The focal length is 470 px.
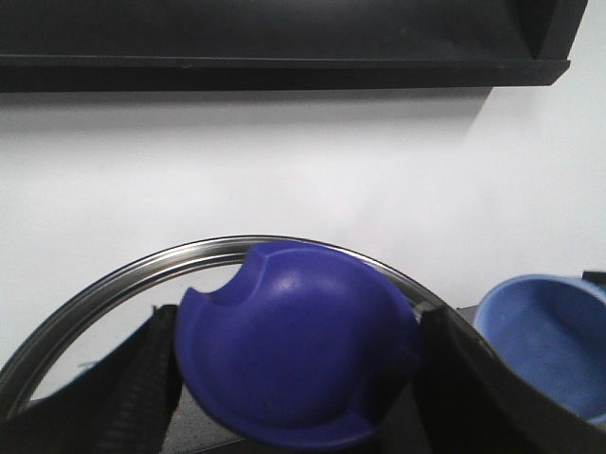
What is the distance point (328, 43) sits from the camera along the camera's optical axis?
0.327 m

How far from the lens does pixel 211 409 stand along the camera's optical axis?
9.4 cm

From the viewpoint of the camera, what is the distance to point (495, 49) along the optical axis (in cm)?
38.0

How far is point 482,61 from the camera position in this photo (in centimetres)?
37.0

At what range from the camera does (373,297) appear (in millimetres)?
122

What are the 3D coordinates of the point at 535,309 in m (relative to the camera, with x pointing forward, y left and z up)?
(0.289, -0.142, -0.062)

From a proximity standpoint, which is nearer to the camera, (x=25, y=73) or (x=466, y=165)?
(x=25, y=73)

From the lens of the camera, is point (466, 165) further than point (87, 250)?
Yes

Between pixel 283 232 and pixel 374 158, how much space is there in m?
0.115

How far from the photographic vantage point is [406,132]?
1.507ft

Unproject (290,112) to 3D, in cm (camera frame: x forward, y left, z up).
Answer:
(40.5, 1.2, 8.4)

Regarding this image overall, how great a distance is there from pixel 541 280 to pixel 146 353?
258mm

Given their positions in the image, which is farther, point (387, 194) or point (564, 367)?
point (387, 194)

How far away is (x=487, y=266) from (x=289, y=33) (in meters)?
0.414

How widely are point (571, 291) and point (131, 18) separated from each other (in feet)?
0.992

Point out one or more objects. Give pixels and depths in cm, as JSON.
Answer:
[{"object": "dark shelf", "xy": [285, 43], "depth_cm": 31.5}, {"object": "blue lid knob", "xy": [298, 345], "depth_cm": 11.4}]

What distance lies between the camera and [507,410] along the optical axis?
2.84 inches

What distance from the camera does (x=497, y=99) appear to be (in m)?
0.482
